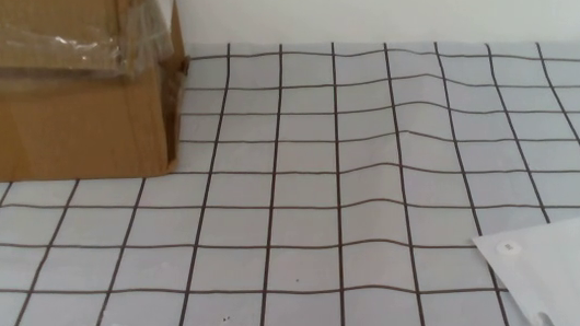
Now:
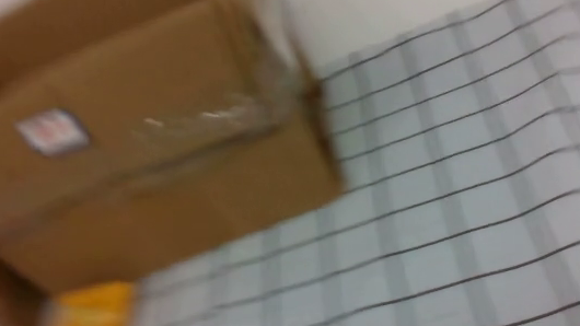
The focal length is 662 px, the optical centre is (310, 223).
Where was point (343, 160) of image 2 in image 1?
[185, 141]
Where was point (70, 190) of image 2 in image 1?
out of view
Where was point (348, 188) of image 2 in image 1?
[180, 170]
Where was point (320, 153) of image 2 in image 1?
[163, 123]
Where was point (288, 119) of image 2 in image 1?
[141, 76]
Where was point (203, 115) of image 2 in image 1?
[49, 35]
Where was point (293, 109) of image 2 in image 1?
[150, 68]
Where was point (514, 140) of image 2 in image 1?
[351, 178]
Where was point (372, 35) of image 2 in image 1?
[255, 35]
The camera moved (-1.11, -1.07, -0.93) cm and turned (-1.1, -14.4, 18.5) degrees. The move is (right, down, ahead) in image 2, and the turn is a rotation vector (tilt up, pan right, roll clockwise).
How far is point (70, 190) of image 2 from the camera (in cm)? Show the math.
Same point in image 1: out of view, so can't triangulate
Depth by eye ~ 48.6 cm
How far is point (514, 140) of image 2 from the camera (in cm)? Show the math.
Same point in image 1: (351, 178)
Lens distortion: small
Without the rotation = (351, 178) rotated by (1.1, 14.4, -18.5) degrees = (502, 124)
Disparity in y = 124 - 140 = -16 px
Pixels from centre = 124 - 223 = -99 px
Depth = (focal length * move down - pixels from centre * move ahead) / disparity = (662 * (-1.07) - (-99) * (-0.93)) / (-16) = (-708.34 - 92.07) / (-16) = -800.41 / (-16) = 50.0 cm
